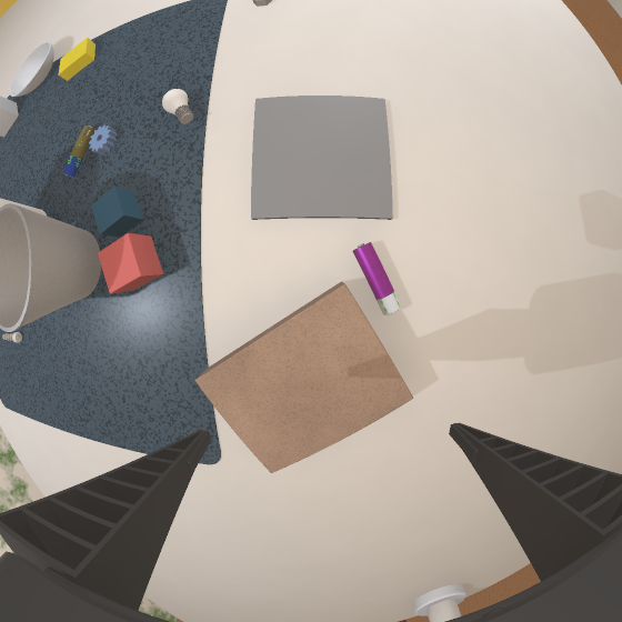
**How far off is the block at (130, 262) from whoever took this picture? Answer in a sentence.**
Measured from the camera, the block at (130, 262) is 16.8 centimeters away.

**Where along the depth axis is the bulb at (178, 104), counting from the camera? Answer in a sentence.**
Seen from the camera, the bulb at (178, 104) lies at a depth of 16.5 centimeters.

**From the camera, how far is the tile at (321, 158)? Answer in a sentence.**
The camera is separated from the tile at (321, 158) by 18.3 centimeters.

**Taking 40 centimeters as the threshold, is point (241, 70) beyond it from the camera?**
nope

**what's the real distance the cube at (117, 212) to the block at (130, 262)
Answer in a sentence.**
The distance separating the cube at (117, 212) and the block at (130, 262) is roughly 4.3 centimeters.

